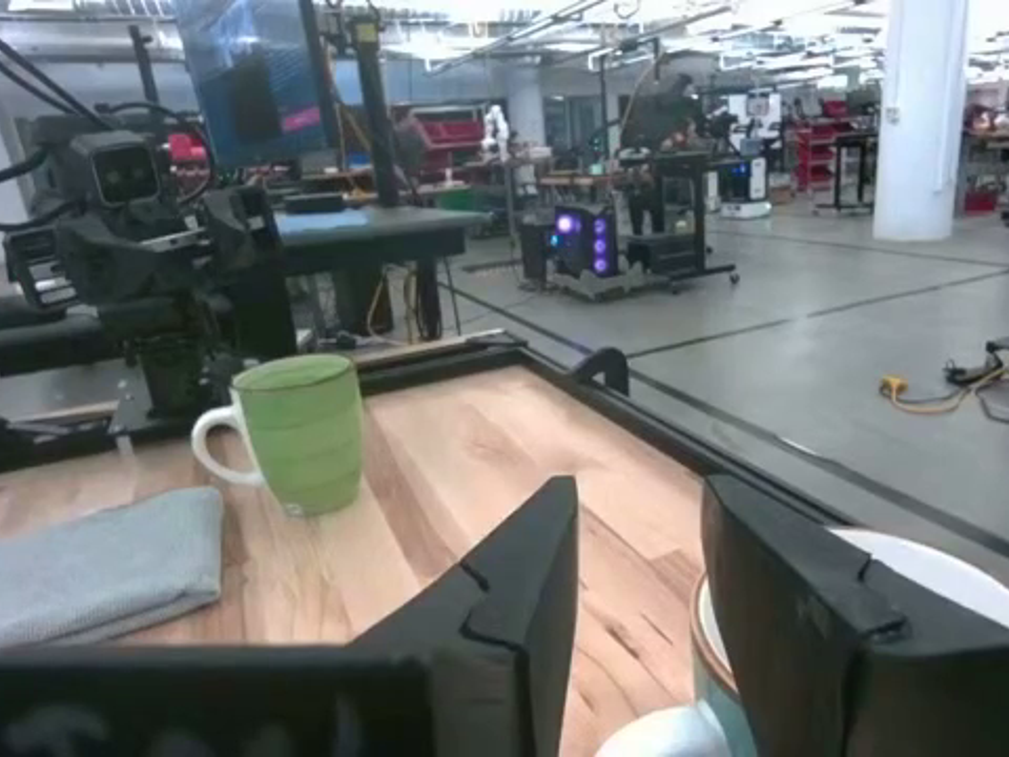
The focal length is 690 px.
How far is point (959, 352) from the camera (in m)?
3.400
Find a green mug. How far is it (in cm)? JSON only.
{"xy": [293, 413], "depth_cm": 46.8}
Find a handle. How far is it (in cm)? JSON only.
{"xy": [223, 417], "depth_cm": 48.2}
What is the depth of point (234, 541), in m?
0.482
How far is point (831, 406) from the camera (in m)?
2.905
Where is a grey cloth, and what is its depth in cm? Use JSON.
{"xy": [78, 581], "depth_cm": 41.2}
